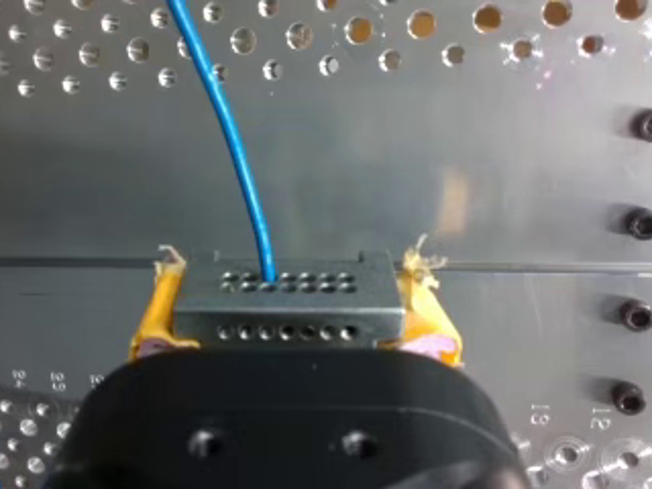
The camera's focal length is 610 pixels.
Tell me the distance from the camera to the grey connector at pixel (x=290, y=292). Roughly 0.115 m.
Tell me the distance from the camera to pixel (x=259, y=388). Roughly 0.079 m.
Tell me the distance from the camera to pixel (x=178, y=461). Roughly 0.069 m.
Tell me the distance from the camera to pixel (x=388, y=357). Roughly 0.085 m.
